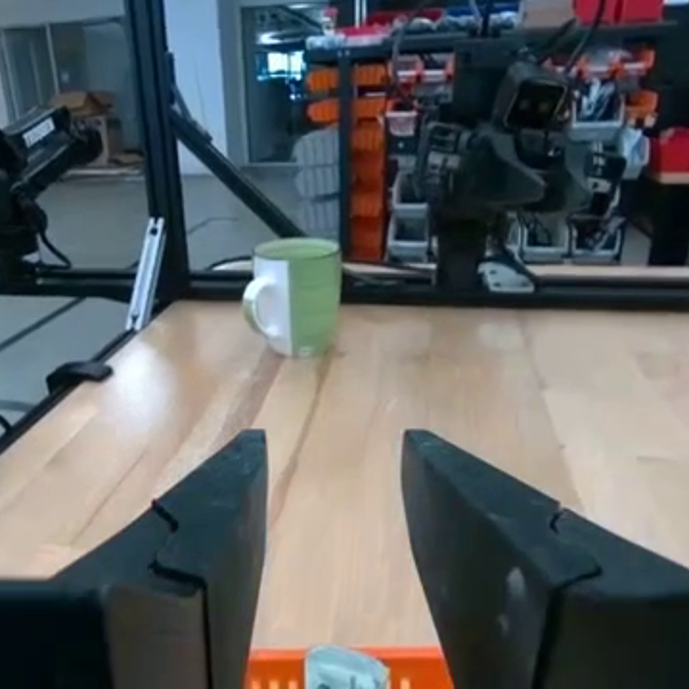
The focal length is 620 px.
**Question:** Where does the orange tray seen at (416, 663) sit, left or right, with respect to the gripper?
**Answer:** right

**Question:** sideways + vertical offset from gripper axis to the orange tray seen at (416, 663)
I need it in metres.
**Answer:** right by 0.042, down by 0.133

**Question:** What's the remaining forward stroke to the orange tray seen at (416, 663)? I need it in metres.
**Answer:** 0.077

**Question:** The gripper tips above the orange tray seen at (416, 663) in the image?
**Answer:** yes

